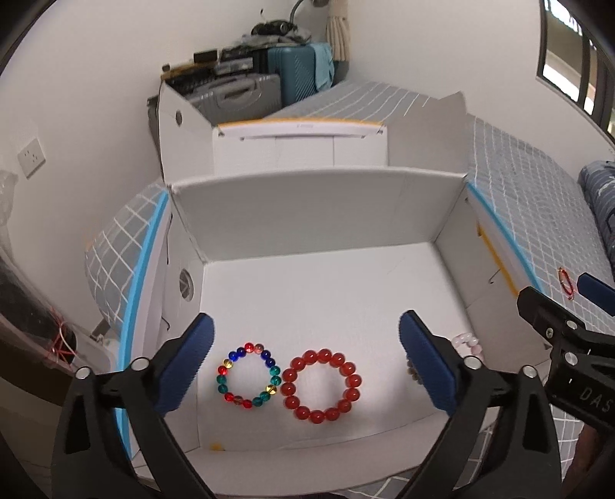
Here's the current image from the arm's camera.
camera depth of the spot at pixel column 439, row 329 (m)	0.23
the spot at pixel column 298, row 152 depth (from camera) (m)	0.41
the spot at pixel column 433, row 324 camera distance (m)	0.24
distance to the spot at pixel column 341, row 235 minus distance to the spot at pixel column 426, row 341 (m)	0.20
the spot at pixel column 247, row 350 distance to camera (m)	0.21
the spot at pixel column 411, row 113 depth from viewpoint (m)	0.33
